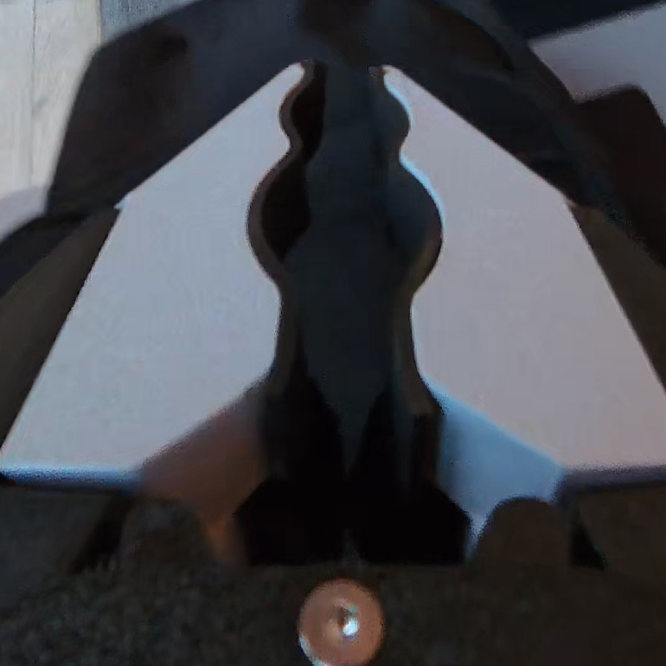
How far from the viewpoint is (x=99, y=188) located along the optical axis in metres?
0.345

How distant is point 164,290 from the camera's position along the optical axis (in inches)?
3.34

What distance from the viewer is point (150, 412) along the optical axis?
2.91 inches

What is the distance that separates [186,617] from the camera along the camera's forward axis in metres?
0.058

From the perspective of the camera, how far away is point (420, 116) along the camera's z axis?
11.0cm

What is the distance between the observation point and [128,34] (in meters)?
0.411

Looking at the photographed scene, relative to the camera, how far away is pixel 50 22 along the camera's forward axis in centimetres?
160.1

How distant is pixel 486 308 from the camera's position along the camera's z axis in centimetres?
8.2
